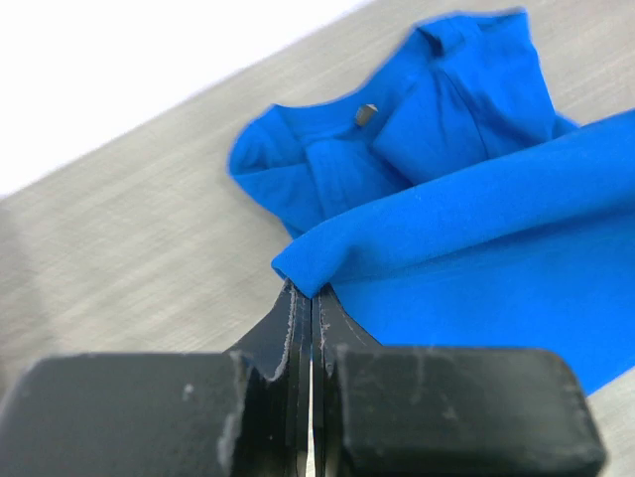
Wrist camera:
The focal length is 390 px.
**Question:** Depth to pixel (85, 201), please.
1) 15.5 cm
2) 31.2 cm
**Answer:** 2)

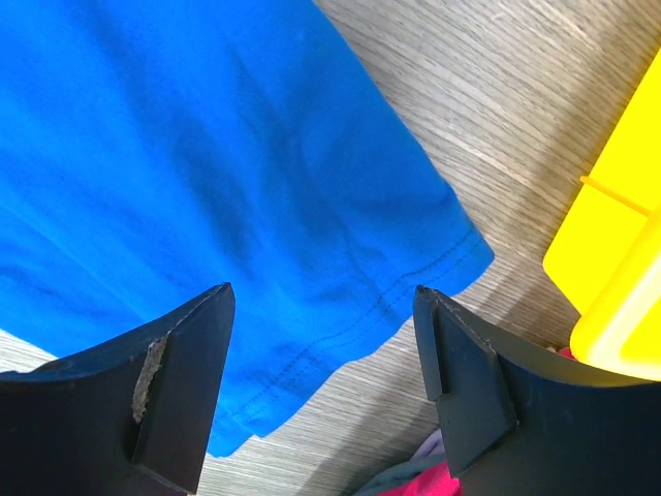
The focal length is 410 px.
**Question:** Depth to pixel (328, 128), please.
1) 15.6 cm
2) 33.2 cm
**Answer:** 1)

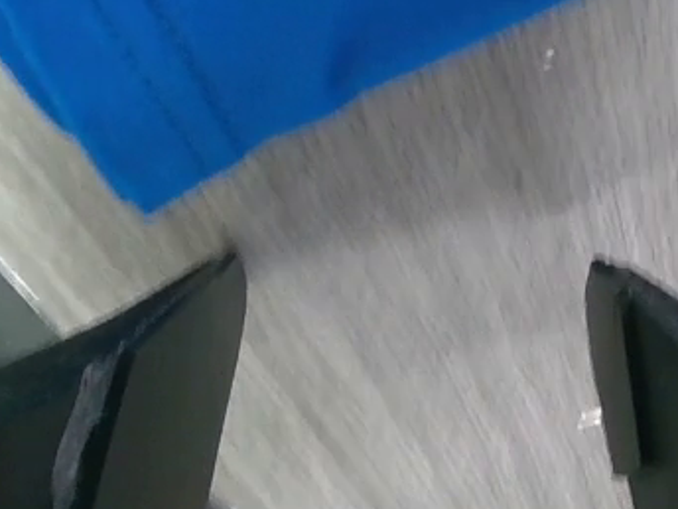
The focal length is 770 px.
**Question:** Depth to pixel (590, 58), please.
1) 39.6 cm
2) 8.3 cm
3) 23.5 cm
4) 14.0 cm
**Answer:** 4)

